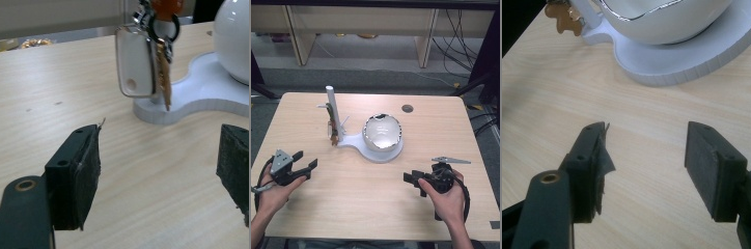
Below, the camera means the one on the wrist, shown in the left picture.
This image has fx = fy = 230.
<question>Using depth, how far is the spot at pixel (x=84, y=236) from the spot at pixel (x=10, y=72)? Tell me briefly.</question>
<answer>About 0.275 m apart.</answer>
<question>Depth estimate for the spot at pixel (x=44, y=191), please. Tell me briefly.</question>
<answer>Its depth is about 0.065 m.</answer>
<question>What is the distance between the camera and the spot at pixel (x=221, y=80)? Tell me briefly.</question>
<answer>Somewhere near 0.278 m.</answer>
<question>What's the distance to the spot at pixel (x=10, y=72) from the camera position? Tell me briefly.</question>
<answer>It's about 0.336 m away.</answer>
<question>Find the distance between the spot at pixel (x=112, y=86) and the camera. Tell me briefly.</question>
<answer>Maybe 0.297 m.</answer>
<question>What's the straight distance from the spot at pixel (x=221, y=80) over to the spot at pixel (x=112, y=86)? Tell me briefly.</question>
<answer>Around 0.140 m, point to point.</answer>
<question>what is distance of the spot at pixel (x=229, y=227) to the camera
Tell me briefly.</question>
<answer>It's 0.147 m away.</answer>
<question>How far does the camera sit from the spot at pixel (x=229, y=219)? Tell me briefly.</question>
<answer>Somewhere near 0.152 m.</answer>
